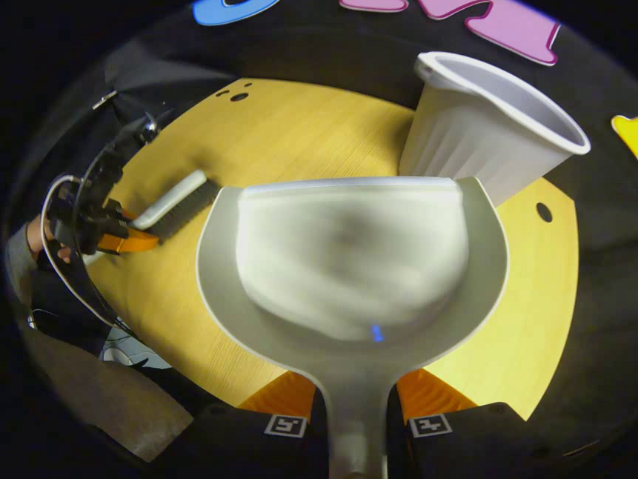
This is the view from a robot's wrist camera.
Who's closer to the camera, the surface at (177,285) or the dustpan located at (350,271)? dustpan located at (350,271)
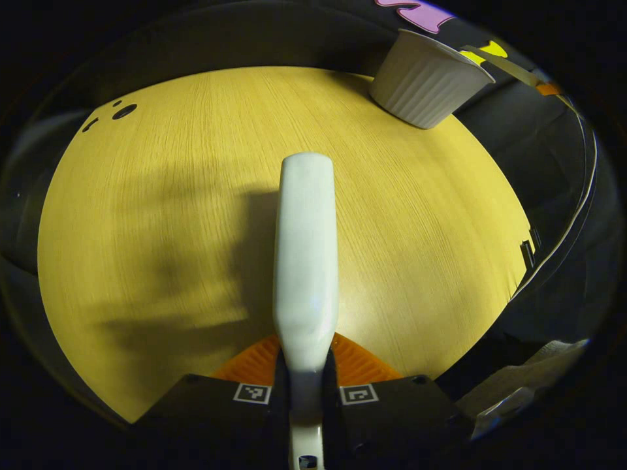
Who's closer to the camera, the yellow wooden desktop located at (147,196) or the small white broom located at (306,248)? small white broom
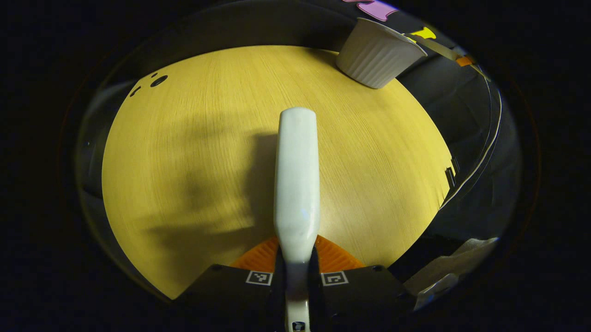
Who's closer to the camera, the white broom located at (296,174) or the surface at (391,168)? white broom located at (296,174)
